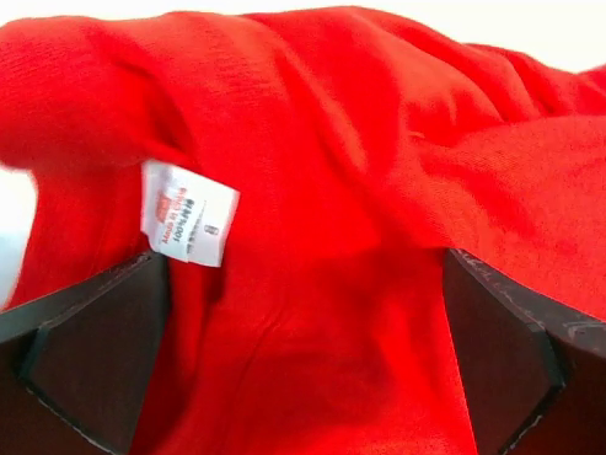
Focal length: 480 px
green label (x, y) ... Green label not visible
